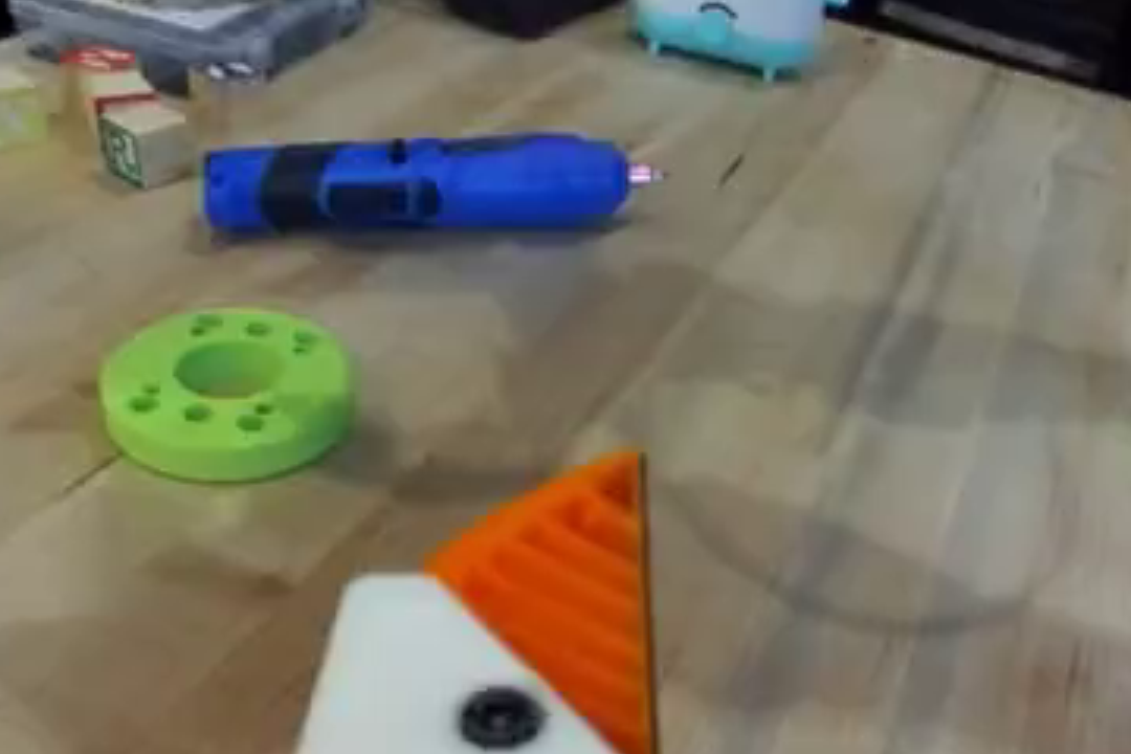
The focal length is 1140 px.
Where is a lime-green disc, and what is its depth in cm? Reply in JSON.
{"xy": [227, 384], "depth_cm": 43.7}
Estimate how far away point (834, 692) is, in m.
0.367
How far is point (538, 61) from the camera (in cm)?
77.1
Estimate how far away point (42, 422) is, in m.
0.414
